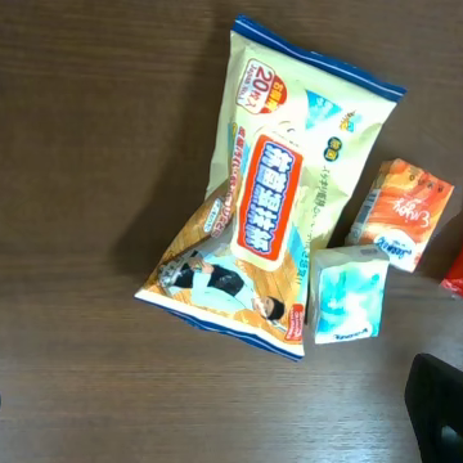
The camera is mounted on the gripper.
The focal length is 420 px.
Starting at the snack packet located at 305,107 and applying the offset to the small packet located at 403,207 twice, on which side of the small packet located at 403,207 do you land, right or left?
Right
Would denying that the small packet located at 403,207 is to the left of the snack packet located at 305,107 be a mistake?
No
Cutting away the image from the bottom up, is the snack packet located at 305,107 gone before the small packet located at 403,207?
No
